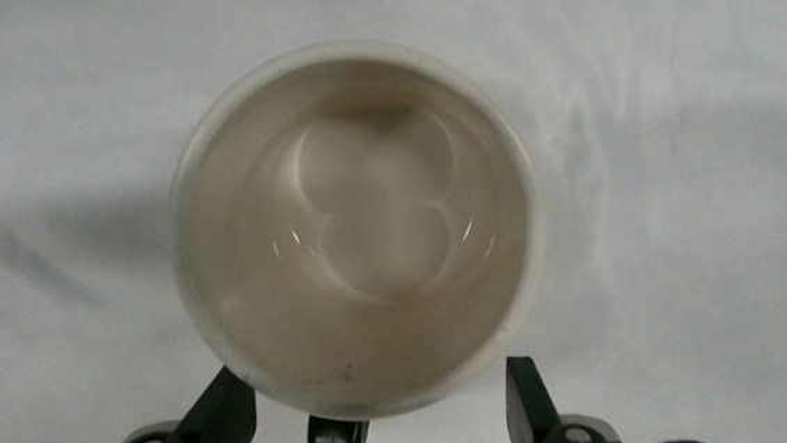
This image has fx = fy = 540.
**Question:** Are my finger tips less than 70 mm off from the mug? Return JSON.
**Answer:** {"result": true}

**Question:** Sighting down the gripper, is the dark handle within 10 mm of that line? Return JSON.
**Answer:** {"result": false}

